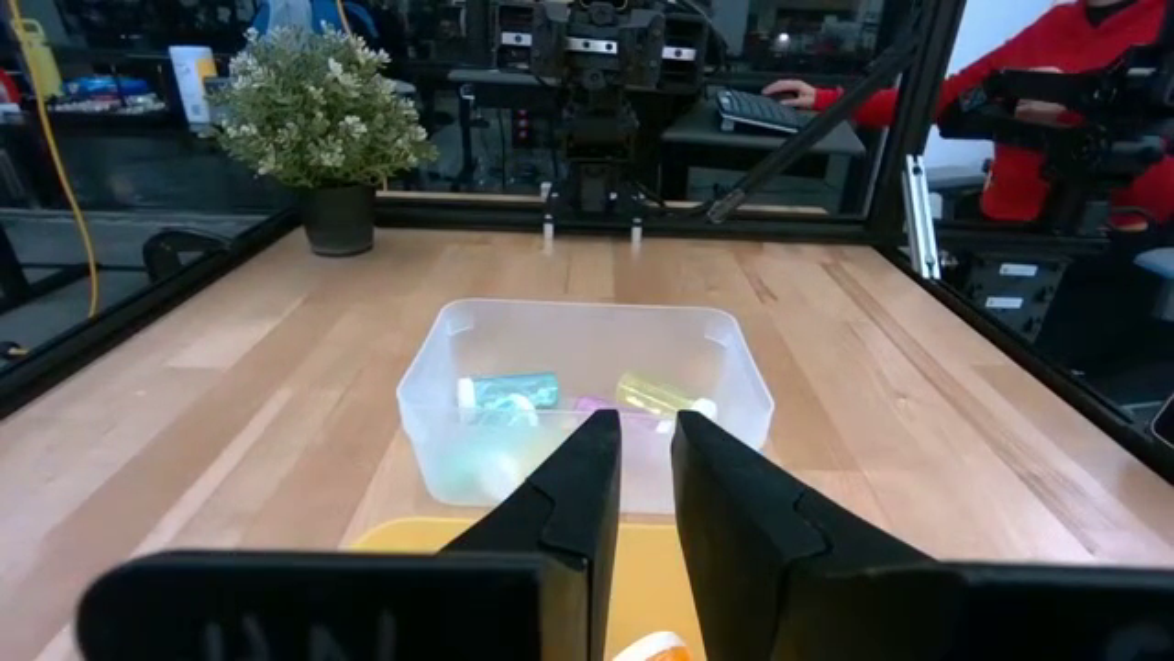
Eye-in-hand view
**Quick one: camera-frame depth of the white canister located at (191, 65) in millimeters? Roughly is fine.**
The depth is 1656 millimeters.

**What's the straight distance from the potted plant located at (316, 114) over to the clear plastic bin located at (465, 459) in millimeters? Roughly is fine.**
Around 404 millimeters, point to point.

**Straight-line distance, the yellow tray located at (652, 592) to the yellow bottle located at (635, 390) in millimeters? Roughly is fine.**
roughly 158 millimeters

